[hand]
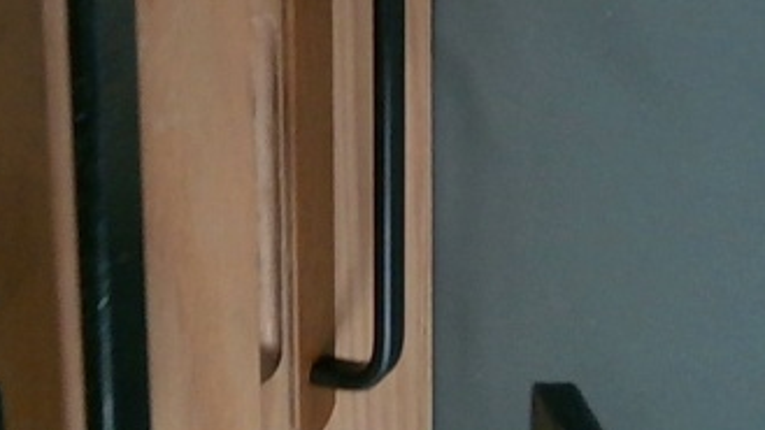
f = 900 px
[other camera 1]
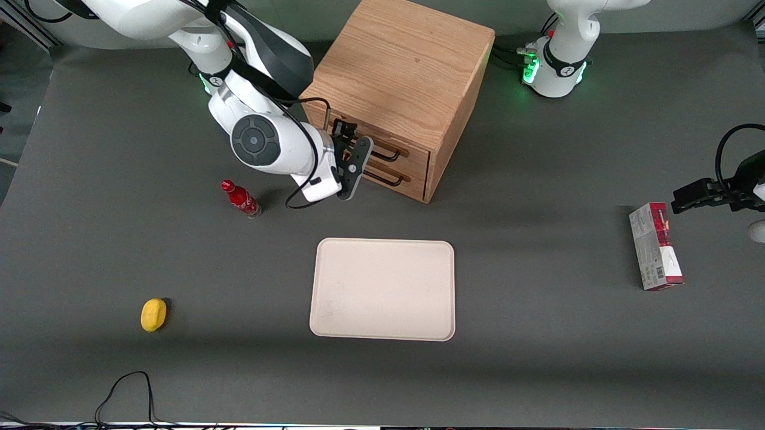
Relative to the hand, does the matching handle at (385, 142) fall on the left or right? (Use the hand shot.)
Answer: right
